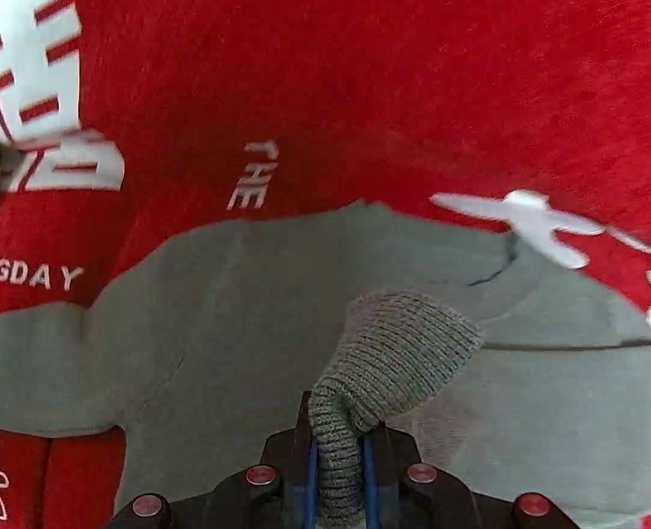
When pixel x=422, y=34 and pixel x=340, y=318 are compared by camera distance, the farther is pixel x=340, y=318.
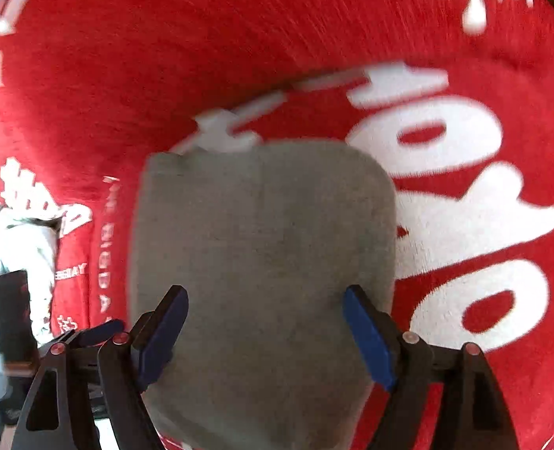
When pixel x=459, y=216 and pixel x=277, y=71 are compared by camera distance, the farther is pixel x=277, y=71.
